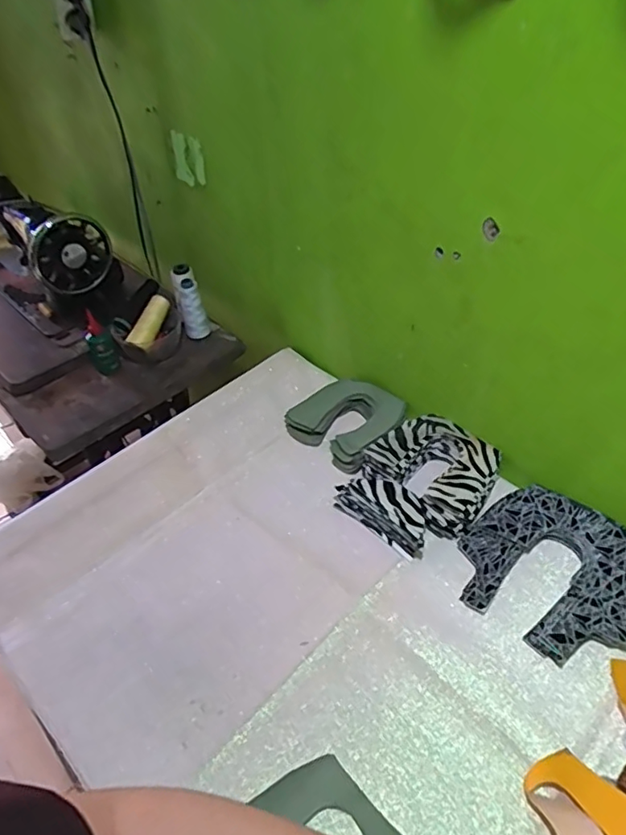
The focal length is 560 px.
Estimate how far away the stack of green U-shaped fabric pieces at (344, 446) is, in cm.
85.5
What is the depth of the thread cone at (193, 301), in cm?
102.5
